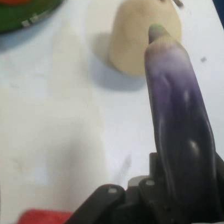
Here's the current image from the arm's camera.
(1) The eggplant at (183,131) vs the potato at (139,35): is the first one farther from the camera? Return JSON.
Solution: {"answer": false}
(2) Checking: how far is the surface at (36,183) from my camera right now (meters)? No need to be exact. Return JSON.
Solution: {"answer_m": 0.29}
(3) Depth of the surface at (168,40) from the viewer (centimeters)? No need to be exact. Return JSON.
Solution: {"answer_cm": 18}
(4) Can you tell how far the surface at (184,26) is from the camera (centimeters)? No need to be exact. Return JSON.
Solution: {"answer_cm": 41}
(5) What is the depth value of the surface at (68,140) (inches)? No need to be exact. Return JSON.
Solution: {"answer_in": 12}
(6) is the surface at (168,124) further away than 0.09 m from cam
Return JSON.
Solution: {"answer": true}
